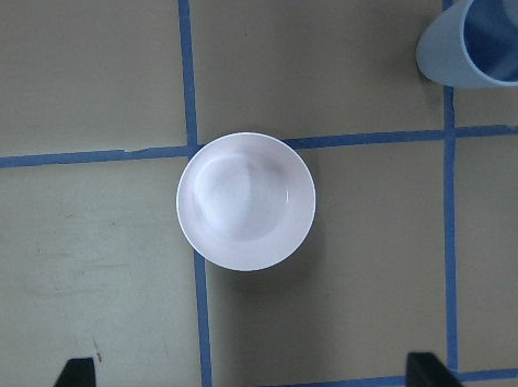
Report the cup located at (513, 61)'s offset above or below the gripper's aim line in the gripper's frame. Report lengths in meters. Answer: Go 0.13 meters up.
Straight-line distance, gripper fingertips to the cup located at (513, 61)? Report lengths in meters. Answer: Distance is 0.38 meters.
